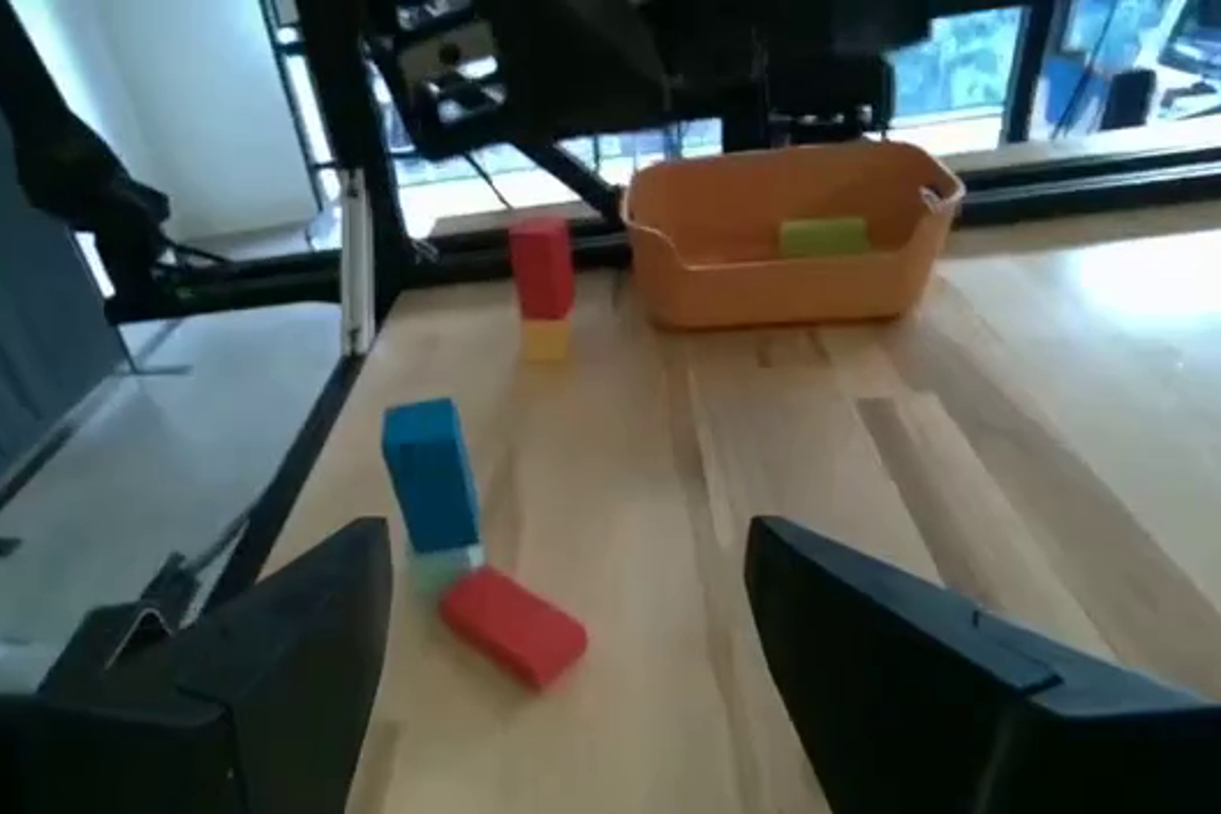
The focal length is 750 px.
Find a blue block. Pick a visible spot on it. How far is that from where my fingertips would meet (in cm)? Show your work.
Where the fingertips would meet: pixel (580, 545), depth ~ 10.9 cm
Blue block: pixel (428, 463), depth ~ 30.4 cm
Forward = object depth - fingertip depth = 30.4 - 10.9 = 19.5 cm
Right of the fingertips ~ -4.2 cm
Down from the fingertips ~ 0.0 cm
Distance = sqrt(forward**2 + right**2 + down**2) = sqrt(19.5**2 + (-4.2)**2 + 0.0**2) = 19.9 cm
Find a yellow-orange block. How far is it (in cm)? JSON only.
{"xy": [546, 334], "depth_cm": 50.5}
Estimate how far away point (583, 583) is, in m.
0.342
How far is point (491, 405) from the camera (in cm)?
48.1
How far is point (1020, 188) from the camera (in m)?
0.587
